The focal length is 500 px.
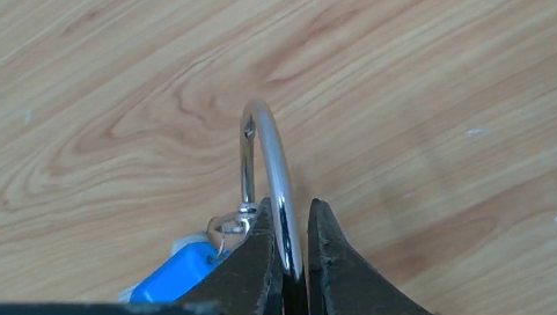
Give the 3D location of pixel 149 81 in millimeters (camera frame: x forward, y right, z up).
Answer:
(241, -61, 36)

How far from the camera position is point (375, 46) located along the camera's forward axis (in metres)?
0.200

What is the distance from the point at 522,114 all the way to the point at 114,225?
17.8 centimetres

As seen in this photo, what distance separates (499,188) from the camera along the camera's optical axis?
0.171 metres

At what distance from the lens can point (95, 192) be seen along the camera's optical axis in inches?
9.46

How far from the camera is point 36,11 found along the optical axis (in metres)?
0.283

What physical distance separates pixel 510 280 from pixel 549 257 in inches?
0.58

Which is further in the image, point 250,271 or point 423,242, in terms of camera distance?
point 423,242

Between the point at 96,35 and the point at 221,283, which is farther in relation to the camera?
the point at 96,35

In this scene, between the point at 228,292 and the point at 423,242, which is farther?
the point at 423,242

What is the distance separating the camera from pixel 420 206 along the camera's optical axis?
180 millimetres

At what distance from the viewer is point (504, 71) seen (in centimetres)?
17.8

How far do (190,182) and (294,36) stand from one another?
78 mm

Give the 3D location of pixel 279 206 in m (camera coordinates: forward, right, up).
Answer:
(0.134, 0.000, -0.013)

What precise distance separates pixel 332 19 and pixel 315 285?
14.7cm

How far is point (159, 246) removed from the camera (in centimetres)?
22.0

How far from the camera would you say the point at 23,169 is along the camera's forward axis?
26.2 centimetres
